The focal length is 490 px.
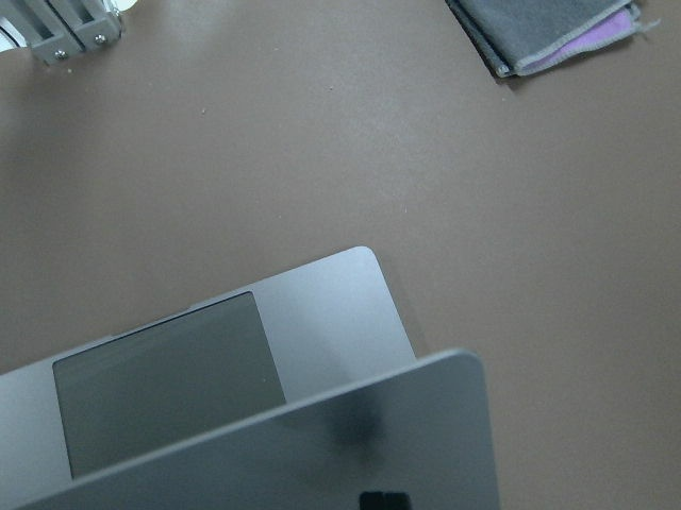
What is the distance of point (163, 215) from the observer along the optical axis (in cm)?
35.2

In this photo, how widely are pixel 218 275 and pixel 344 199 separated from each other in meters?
0.102

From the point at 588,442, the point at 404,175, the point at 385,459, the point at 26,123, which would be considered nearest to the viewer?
the point at 385,459

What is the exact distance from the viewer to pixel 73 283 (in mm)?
341

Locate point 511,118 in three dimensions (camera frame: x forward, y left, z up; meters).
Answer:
(0.359, -0.124, 0.099)

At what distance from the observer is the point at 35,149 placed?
37.4 cm

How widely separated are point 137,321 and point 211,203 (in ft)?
0.312

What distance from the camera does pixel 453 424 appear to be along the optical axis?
0.609 ft

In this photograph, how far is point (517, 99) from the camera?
363 millimetres

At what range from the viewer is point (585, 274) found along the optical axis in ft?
1.057

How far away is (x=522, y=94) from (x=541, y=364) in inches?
7.74

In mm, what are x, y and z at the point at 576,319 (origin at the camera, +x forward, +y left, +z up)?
(314, -150, -42)

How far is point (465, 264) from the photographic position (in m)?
0.329

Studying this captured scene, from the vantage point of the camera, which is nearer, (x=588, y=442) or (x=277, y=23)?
(x=588, y=442)

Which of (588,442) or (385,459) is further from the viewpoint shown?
(588,442)

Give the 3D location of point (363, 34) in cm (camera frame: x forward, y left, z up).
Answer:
(38.8, -1.7, 17.3)

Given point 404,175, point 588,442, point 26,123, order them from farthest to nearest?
point 26,123, point 404,175, point 588,442

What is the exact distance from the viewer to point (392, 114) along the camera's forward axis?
366mm

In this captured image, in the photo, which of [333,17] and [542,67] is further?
[333,17]

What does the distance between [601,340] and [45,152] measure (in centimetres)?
41.6

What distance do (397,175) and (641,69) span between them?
201 mm

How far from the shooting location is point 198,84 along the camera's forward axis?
0.383 m

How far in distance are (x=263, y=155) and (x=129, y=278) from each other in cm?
12.8
